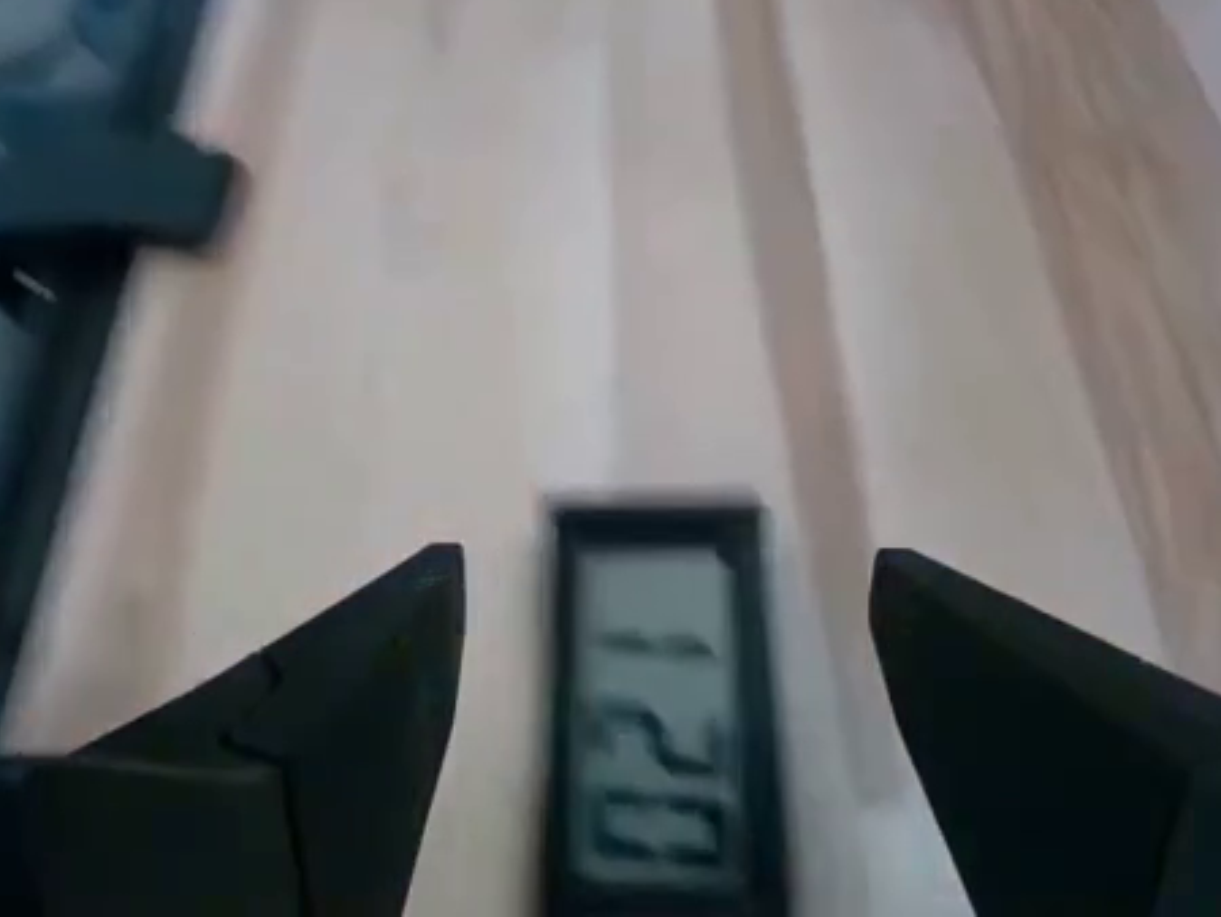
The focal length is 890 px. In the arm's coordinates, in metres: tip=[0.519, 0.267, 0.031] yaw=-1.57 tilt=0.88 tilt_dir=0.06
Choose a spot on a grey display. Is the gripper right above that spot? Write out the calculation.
Grey display: pixel (652, 728)
Where the gripper would land: (669, 638)
Offset right in the picture ≈ -0.003 m
Offset up in the picture ≈ -0.012 m
Picture right, in the arm's axes = (cos(yaw), sin(yaw)) = (cos(-1.57), sin(-1.57)) = (0.001, -1.000)
Picture up, in the arm's axes = (-sin(yaw), cos(yaw)) = (1.000, 0.001)
Move = offset right × picture right + offset up × picture up = -0.003 × (0.001, -1.000) + (-0.012) × (1.000, 0.001) = (-0.012, 0.003) m
Goal = tip + move = (0.519, 0.267) + (-0.012, 0.003) = (0.507, 0.270) m
Distance to move = √((-0.012)² + 0.003²) = 0.012 m
Lined up (within 0.02 m)? 0.012 < 0.02, so yes
